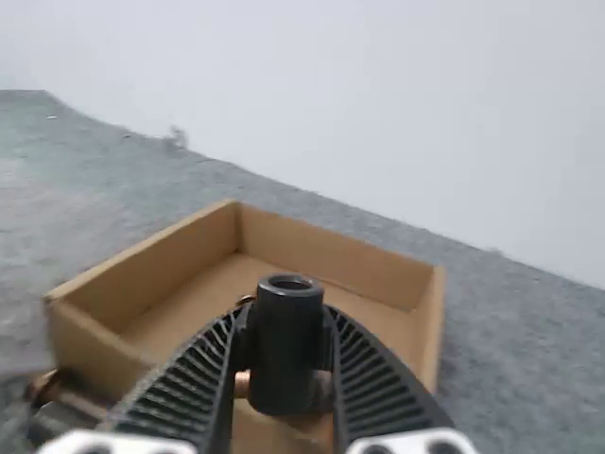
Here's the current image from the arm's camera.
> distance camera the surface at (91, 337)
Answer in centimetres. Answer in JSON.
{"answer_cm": 15.9}
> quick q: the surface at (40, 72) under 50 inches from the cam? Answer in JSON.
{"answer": true}
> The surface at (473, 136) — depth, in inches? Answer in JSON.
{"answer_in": 14.8}
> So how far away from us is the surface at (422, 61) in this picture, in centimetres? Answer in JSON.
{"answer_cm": 37.5}
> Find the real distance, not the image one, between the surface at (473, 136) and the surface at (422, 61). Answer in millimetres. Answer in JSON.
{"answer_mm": 79}
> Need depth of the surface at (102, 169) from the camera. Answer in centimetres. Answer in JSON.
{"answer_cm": 41.3}
